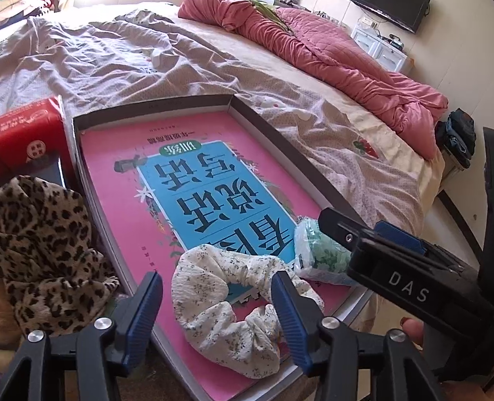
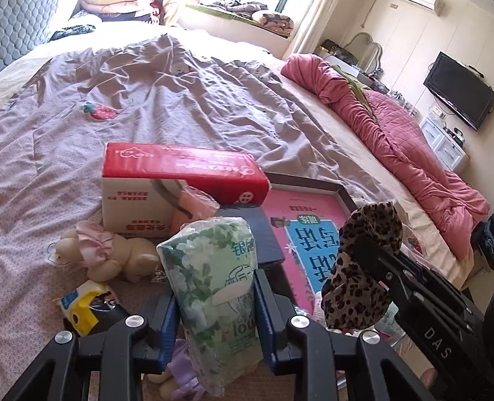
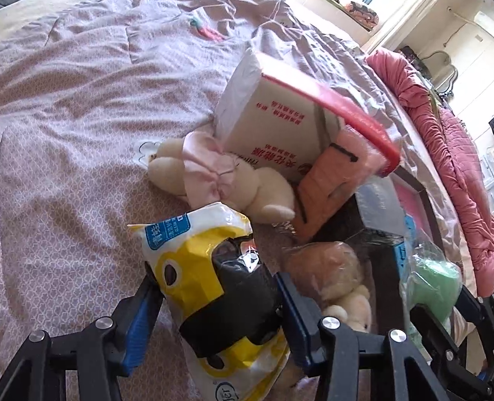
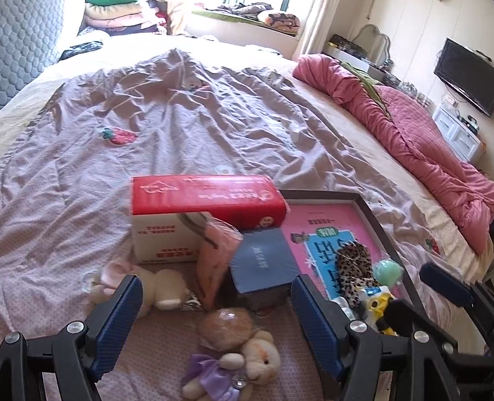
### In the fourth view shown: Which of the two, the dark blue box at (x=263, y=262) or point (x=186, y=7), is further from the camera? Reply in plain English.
Point (x=186, y=7) sits farther back.

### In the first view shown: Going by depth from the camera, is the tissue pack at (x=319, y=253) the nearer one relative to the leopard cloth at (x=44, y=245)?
no

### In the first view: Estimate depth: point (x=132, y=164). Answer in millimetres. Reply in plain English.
Maybe 218 millimetres.

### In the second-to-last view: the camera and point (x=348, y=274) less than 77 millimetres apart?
no

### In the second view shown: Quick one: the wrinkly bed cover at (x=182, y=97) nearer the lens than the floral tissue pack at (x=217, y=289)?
no

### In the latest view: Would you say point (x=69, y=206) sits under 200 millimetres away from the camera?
no

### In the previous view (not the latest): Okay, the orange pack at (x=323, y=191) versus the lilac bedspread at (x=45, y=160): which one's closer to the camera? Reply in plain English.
The lilac bedspread is nearer.

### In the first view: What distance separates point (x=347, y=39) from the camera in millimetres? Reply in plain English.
It's about 830 millimetres away.

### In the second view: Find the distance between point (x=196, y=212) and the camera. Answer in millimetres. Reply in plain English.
195 millimetres or so.

